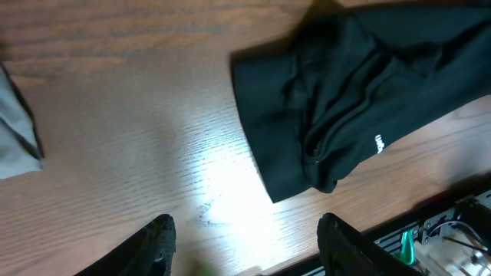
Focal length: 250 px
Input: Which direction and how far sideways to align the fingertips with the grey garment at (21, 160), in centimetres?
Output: 20.7 cm to the left.
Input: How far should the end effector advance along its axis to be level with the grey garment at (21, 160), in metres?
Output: 0.123 m.
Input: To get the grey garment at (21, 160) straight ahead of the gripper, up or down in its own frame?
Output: Down.
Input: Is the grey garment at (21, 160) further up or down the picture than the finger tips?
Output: Up.
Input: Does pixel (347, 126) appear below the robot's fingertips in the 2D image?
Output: No.
